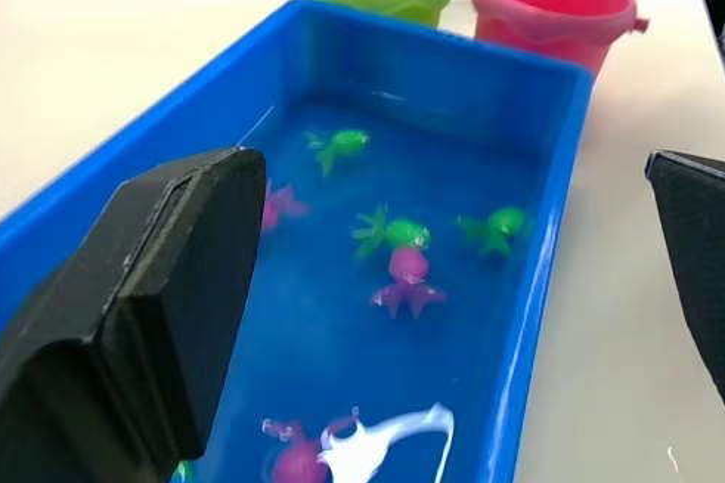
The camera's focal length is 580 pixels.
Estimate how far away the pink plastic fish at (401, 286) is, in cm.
28.1
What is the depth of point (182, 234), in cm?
6.4
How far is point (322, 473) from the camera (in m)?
0.204
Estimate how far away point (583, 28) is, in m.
0.378
